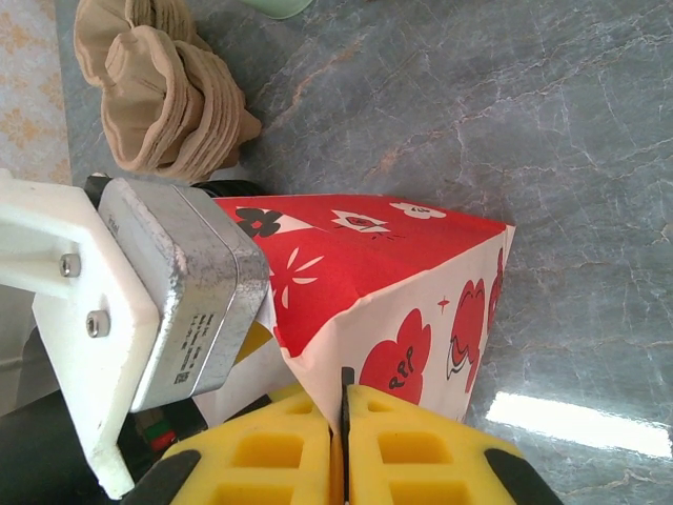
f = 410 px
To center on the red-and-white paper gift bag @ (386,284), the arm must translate right.
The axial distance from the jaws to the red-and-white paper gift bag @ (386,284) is 2 cm.
